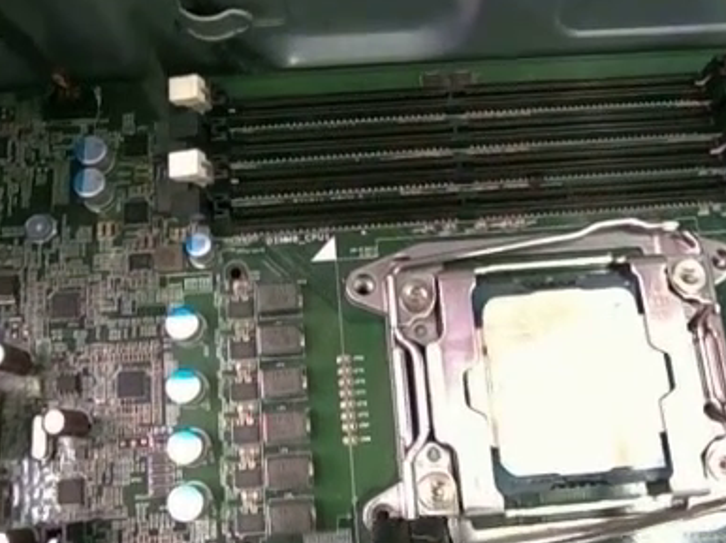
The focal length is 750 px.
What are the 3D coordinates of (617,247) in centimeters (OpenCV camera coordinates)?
(6.6, -0.6, 19.3)

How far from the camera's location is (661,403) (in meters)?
0.18

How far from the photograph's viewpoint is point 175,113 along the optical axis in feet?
0.62

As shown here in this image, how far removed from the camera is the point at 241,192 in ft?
0.64

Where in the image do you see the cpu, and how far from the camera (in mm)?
(572,371), 181 mm

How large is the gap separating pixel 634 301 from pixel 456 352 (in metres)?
0.05

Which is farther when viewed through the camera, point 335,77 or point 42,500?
point 335,77

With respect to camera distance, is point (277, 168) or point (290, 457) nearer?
point (290, 457)

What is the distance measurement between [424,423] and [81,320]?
8.9 centimetres

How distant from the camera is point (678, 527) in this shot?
0.18 metres

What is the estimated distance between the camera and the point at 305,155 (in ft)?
0.65

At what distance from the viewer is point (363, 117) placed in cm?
20.3

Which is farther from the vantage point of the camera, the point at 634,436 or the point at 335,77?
the point at 335,77

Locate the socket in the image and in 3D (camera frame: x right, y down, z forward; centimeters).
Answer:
(422, 359), at (1.5, 2.2, 18.3)

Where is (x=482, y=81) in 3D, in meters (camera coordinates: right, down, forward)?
(0.033, -0.053, 0.207)

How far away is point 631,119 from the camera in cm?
20.3

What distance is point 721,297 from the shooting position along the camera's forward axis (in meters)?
0.20

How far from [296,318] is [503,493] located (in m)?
0.07

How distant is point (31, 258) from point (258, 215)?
0.196 ft
